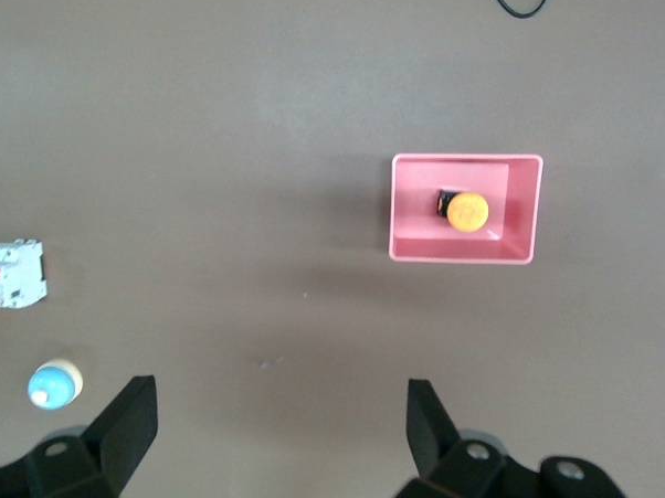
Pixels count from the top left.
how much do we shift the wrist sideways to center the fingers on the yellow button at [467, 211]
I need it in mm. Tell me briefly.
Maybe 160 mm to the right.

How far must I translate sideways so my jaws align with the pink box at [423, 237]? I need it in mm. Tell me briefly.
143 mm to the right, more or less.

How deep is the pink box at [423, 237] relative to the fingertips, in the gripper's pointing direction? I need it in mm. Answer in a sentence.
I'd say 345 mm.

tcp to the yellow button at [467, 211] along the approach axis, how far
I need it in mm. Tell me briefly.
Roughly 252 mm.

